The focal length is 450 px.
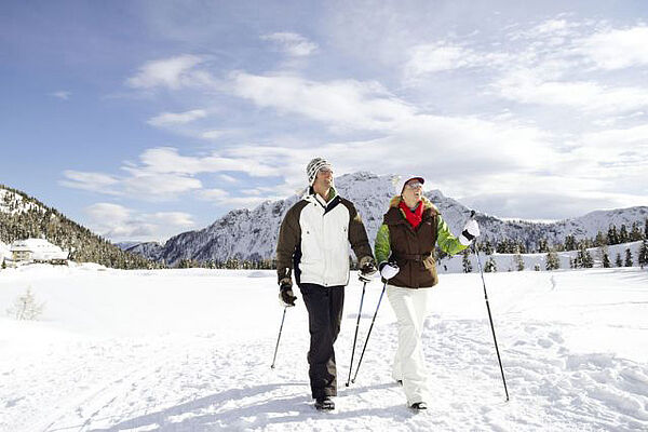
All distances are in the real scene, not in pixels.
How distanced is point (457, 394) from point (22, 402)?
5845 mm

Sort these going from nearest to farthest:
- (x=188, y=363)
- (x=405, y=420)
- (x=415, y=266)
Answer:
1. (x=405, y=420)
2. (x=415, y=266)
3. (x=188, y=363)

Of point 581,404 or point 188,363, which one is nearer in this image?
point 581,404

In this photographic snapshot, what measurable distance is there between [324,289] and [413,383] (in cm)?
154

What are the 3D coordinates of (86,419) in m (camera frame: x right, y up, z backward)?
(-2.79, -2.39, -5.25)

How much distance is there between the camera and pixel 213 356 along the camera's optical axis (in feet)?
28.2

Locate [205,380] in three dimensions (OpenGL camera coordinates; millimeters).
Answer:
(-1791, -2494, -6762)

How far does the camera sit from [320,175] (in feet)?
19.5

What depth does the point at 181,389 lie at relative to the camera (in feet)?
20.7

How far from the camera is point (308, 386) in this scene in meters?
6.34

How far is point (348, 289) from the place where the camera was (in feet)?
109

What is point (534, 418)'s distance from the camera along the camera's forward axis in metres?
4.79

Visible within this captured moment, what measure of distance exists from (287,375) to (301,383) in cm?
55

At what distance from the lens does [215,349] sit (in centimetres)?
948

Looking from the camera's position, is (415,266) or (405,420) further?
(415,266)

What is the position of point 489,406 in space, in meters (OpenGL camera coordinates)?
(1.94, -2.23, -5.22)

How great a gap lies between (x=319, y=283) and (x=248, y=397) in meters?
1.75

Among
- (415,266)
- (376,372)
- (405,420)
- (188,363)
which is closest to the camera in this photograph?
(405,420)

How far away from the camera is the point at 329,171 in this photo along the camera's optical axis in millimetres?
6020

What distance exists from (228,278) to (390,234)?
1667 inches

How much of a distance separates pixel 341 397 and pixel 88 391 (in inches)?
148

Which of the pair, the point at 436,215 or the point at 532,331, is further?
the point at 532,331

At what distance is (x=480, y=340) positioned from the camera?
884cm
